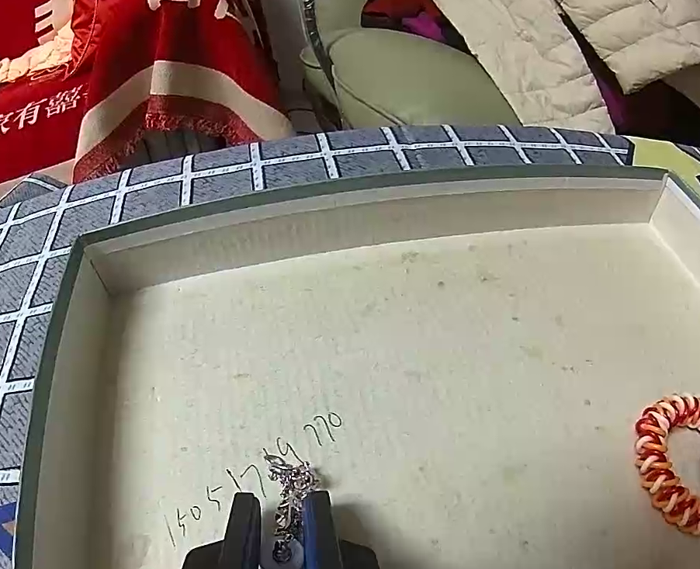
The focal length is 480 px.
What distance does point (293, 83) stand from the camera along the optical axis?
4.517 ft

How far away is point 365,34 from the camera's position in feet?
2.127

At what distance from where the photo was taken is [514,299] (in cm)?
18.7

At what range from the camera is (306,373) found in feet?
0.524

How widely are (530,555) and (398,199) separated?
0.462ft

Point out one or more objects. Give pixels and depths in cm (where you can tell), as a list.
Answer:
- bracelet (687, 467)
- cream quilted jacket (590, 1)
- pale bead (284, 560): 10.9 cm
- cream tray (434, 227): 20.8 cm

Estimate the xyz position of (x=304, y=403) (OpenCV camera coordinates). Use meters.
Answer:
(-0.014, 0.038, 0.151)

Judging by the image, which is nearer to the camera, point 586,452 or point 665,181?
point 586,452

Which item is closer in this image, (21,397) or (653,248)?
(21,397)

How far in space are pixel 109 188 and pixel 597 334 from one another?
0.868 ft

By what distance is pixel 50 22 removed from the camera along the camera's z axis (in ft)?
3.096

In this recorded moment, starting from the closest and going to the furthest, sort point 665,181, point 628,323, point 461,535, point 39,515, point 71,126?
point 39,515, point 461,535, point 628,323, point 665,181, point 71,126

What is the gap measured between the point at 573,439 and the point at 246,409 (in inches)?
4.31

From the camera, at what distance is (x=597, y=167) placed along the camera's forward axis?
0.213 metres

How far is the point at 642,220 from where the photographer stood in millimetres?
232

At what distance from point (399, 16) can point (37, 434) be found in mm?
806

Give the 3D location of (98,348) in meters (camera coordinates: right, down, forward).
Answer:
(-0.093, 0.021, 0.161)

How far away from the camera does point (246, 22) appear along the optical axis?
0.653m
